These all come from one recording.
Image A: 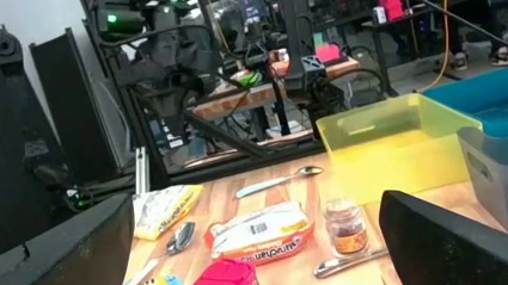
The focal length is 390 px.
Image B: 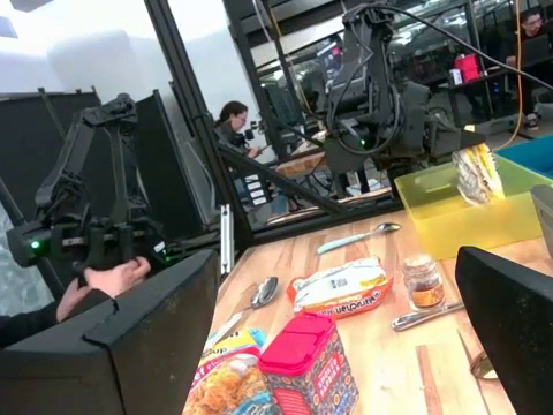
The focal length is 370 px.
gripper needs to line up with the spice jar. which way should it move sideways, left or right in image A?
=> right
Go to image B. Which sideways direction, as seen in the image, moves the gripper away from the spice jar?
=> left
